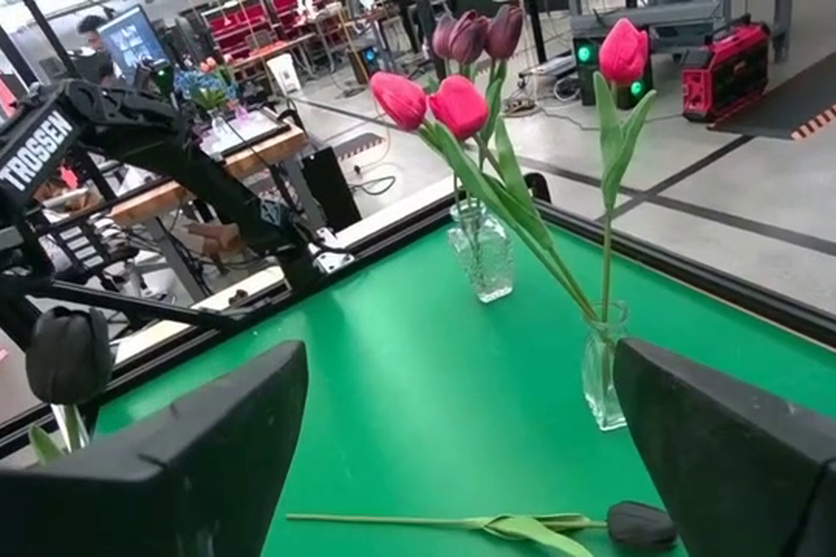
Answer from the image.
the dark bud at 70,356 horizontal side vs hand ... left
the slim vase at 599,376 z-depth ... 17.6in
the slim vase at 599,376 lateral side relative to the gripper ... right
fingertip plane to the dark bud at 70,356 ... 4.5in
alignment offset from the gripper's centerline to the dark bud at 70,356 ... 7.0in to the left and 2.5in down
